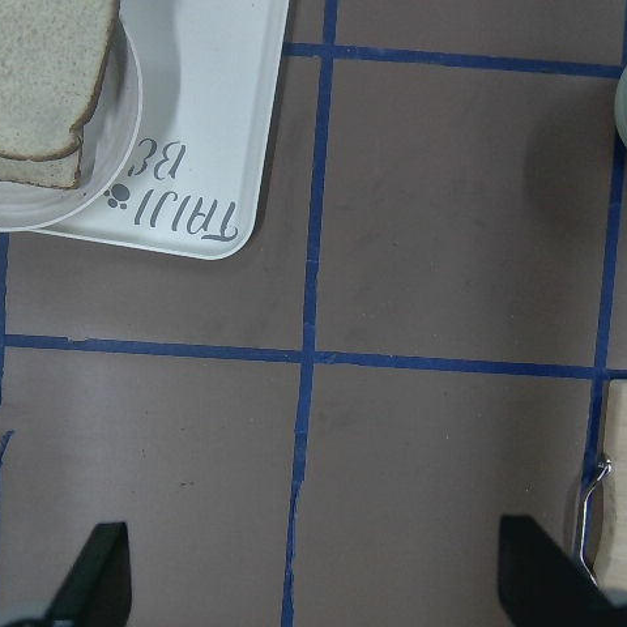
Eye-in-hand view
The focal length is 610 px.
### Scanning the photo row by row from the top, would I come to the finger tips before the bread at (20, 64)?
no

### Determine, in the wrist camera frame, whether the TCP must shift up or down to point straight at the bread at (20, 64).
up

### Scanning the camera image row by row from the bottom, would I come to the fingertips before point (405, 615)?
no

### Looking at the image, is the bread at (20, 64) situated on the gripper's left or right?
left

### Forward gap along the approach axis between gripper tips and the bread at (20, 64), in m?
approx. 0.28 metres

